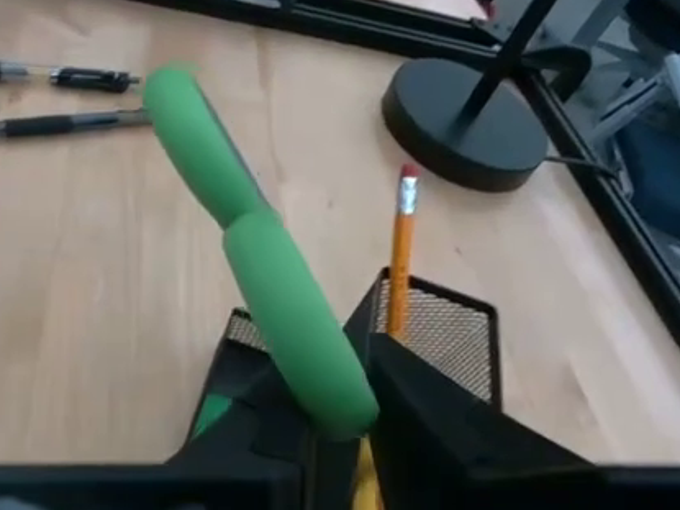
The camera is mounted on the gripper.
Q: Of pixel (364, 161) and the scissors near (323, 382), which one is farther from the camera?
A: Pixel (364, 161) is the farther one.
